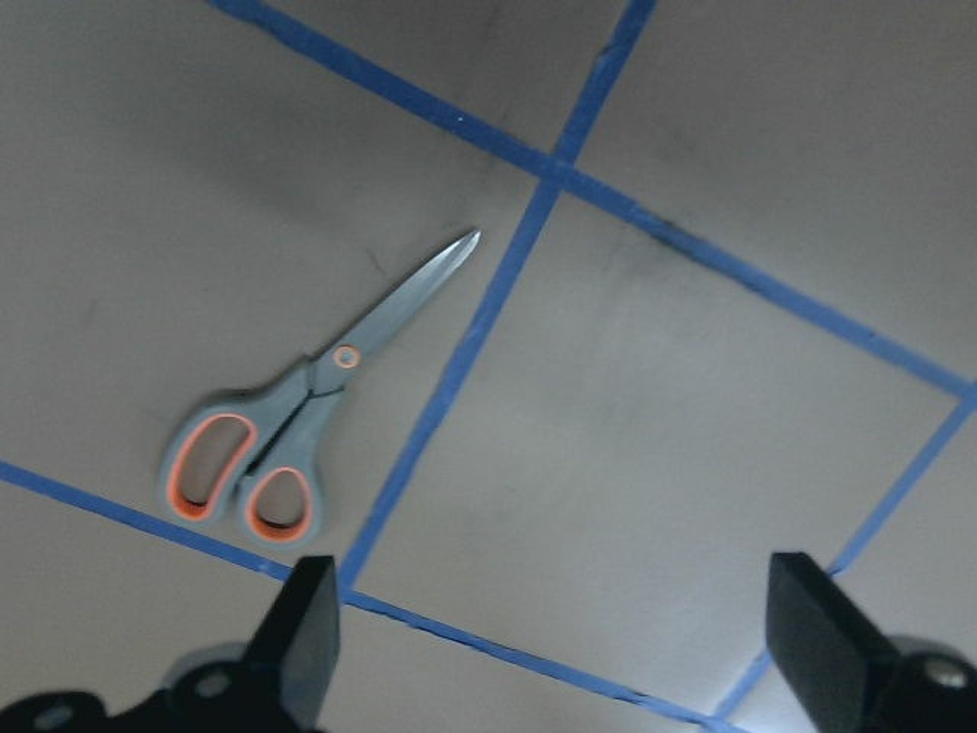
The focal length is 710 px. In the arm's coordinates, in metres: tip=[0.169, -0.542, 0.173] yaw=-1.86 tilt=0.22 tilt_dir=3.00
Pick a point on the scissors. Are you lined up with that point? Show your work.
Scissors: pixel (280, 420)
Spot straight below the gripper: (506, 375)
Gap right in the picture ≈ -0.100 m
Gap up in the picture ≈ -0.013 m
Picture right, in the arm's axes = (cos(yaw), sin(yaw)) = (cos(-1.86), sin(-1.86)) = (-0.285, -0.958)
Picture up, in the arm's axes = (-sin(yaw), cos(yaw)) = (0.958, -0.285)
Move = gap right · picture right + gap up · picture up = -0.100 · (-0.285, -0.958) + (-0.013) · (0.958, -0.285) = (0.016, 0.100) m
Target = tip + move = (0.169, -0.542) + (0.016, 0.100) = (0.185, -0.442) m
Distance to move = √(0.016² + 0.100²) = 0.101 m
Lined up (within 0.02 m)? 0.101 ≥ 0.02, so no
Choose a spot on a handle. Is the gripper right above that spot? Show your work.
Handle: pixel (290, 461)
Spot straight below the gripper: (506, 375)
Gap right in the picture ≈ -0.099 m
Gap up in the picture ≈ -0.035 m
Picture right, in the arm's axes = (cos(yaw), sin(yaw)) = (cos(-1.86), sin(-1.86)) = (-0.285, -0.958)
Picture up, in the arm's axes = (-sin(yaw), cos(yaw)) = (0.958, -0.285)
Move = gap right · picture right + gap up · picture up = -0.099 · (-0.285, -0.958) + (-0.035) · (0.958, -0.285) = (-0.005, 0.105) m
Target = tip + move = (0.169, -0.542) + (-0.005, 0.105) = (0.164, -0.437) m
Distance to move = √((-0.005)² + 0.105²) = 0.105 m
Lined up (within 0.02 m)? 0.105 ≥ 0.02, so no
